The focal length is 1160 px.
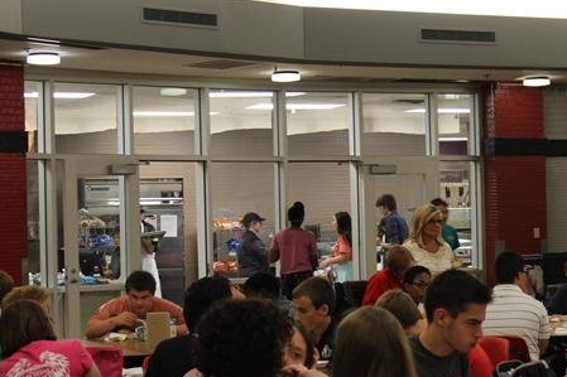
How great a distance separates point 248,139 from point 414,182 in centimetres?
224

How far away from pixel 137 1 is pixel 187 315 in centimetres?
558

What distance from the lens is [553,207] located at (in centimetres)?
1452

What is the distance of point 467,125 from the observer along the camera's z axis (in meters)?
14.4

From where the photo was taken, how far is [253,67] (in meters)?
11.9

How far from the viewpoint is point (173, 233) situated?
12.8m

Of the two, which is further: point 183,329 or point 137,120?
point 137,120

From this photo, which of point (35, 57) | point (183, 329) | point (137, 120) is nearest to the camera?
point (183, 329)

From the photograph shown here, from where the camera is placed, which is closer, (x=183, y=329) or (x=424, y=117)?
(x=183, y=329)

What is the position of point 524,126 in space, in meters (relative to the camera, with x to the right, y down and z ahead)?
(2.96, -0.76, 14.24)

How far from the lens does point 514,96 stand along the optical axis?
1423cm

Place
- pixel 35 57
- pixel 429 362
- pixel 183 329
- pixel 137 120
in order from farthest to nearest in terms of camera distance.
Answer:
1. pixel 137 120
2. pixel 35 57
3. pixel 183 329
4. pixel 429 362

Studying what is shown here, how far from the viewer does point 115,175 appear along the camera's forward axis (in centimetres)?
1226

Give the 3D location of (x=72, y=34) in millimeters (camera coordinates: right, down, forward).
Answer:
(-1788, -1306, 9851)

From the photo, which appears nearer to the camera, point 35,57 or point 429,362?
point 429,362

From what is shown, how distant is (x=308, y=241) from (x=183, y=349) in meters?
7.53

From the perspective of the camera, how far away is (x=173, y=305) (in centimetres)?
828

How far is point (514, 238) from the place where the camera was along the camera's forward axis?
46.6 feet

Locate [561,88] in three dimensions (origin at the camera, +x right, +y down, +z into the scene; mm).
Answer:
(3471, -1246, 14518)

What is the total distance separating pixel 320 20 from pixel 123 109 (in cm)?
236

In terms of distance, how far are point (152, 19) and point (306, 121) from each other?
3537 mm

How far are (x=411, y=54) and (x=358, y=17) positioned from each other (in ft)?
2.45

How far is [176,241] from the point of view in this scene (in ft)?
41.9
